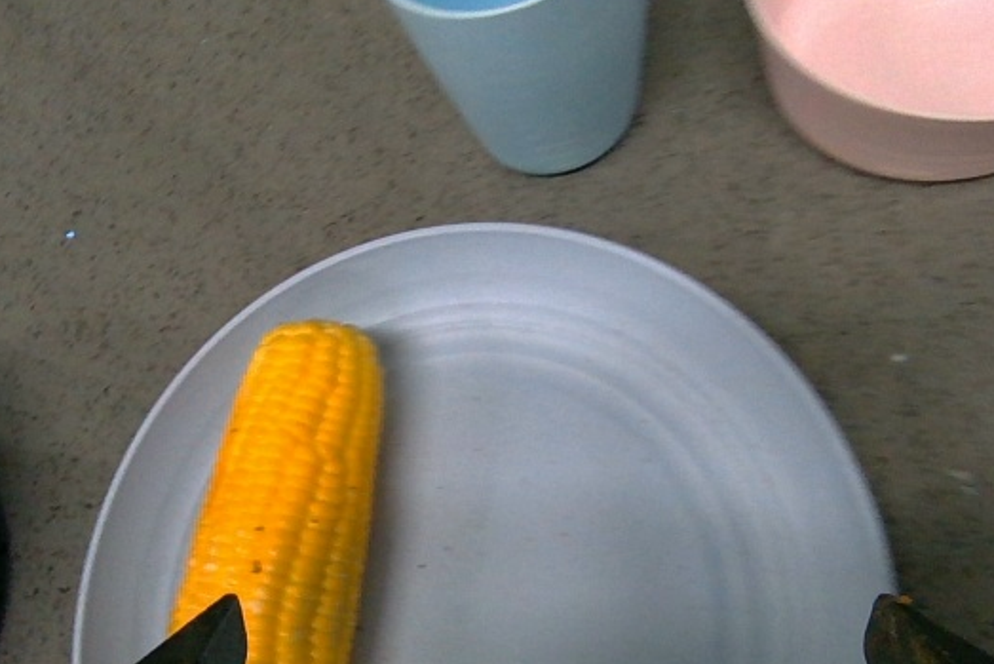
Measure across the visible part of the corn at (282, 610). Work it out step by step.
Real size ≈ 4.6 cm
Edges: (178, 592), (354, 623)
Size in pixels = sqrt((354 - 178)^2 + (623 - 592)^2) = 179 px
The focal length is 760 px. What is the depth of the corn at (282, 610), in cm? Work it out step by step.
Depth = focal length * real size / size in pixels = 760 * 4.6 / 179 = 19.5 cm
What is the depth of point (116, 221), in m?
0.309
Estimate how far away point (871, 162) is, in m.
0.217
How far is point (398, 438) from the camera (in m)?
0.237
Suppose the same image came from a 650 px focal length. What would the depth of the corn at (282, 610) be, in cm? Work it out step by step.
Depth = focal length * real size / size in pixels = 650 * 4.6 / 179 = 16.7 cm
